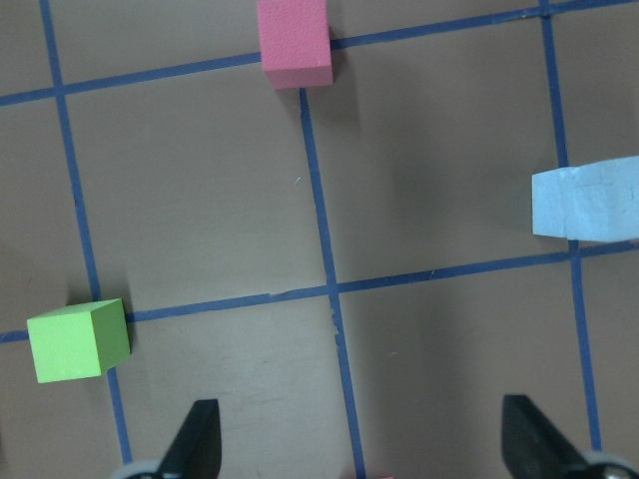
What is the distance between the camera and the spot at pixel (573, 37)? Answer: About 456 millimeters.
Estimate depth: the spot at pixel (108, 150). Answer: Roughly 478 millimeters from the viewpoint.
I want to know how far the spot at pixel (215, 374) is from the camera. Answer: About 483 millimeters from the camera.
For this image, determine the depth of the spot at pixel (567, 290). Answer: I'd say 466 millimeters.
depth from camera for the spot at pixel (159, 81) Answer: Depth: 472 millimeters.
Along the viewing direction, how far away is the spot at pixel (310, 331)? Answer: About 478 millimeters.
Need depth of the spot at pixel (191, 455) from the camera. Answer: Looks like 115 millimeters.
